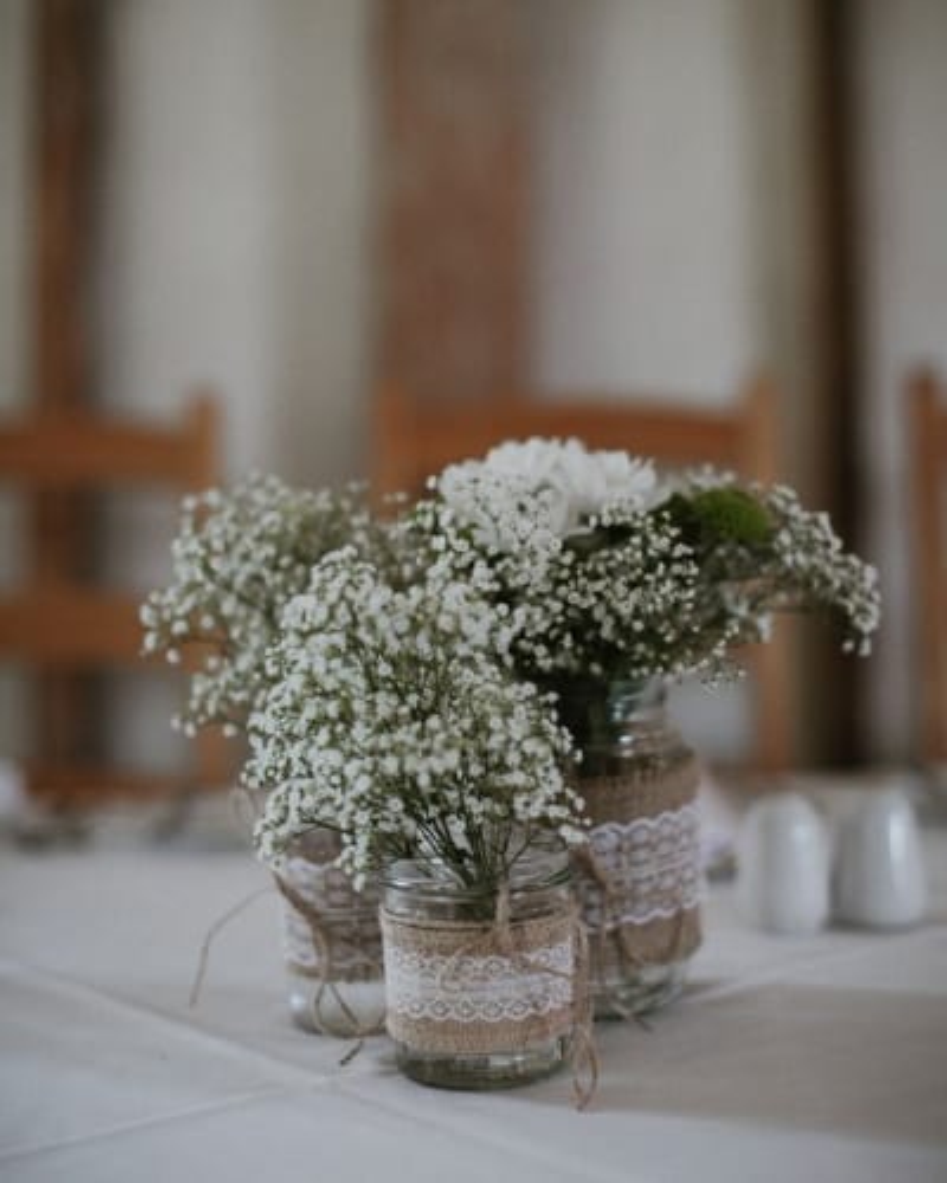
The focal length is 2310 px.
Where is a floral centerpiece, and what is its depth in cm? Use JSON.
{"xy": [633, 635], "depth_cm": 96.5}
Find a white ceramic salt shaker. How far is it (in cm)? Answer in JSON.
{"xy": [784, 867], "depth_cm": 116.1}
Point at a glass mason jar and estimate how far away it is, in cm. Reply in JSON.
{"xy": [635, 843], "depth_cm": 100.5}
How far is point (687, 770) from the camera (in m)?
1.036
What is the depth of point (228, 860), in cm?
138.2
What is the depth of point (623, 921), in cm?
100.4
